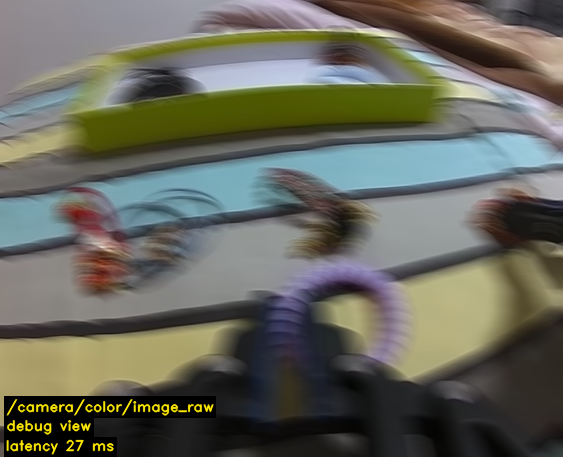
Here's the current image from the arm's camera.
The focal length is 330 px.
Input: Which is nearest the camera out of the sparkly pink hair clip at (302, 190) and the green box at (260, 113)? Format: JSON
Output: {"result": "sparkly pink hair clip"}
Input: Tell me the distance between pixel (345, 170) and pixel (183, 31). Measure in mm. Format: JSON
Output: {"result_mm": 1329}
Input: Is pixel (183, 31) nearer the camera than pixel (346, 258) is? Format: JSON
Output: {"result": false}
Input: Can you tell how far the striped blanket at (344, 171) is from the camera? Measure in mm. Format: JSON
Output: {"result_mm": 189}
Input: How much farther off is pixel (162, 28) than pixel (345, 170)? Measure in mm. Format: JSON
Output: {"result_mm": 888}
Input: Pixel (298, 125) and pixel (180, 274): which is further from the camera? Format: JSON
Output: {"result": "pixel (298, 125)"}
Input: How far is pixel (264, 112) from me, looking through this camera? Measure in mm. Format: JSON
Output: {"result_mm": 203}
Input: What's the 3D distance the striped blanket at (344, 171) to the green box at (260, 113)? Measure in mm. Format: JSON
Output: {"result_mm": 68}
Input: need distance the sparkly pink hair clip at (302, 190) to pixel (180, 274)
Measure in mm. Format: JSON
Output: {"result_mm": 76}
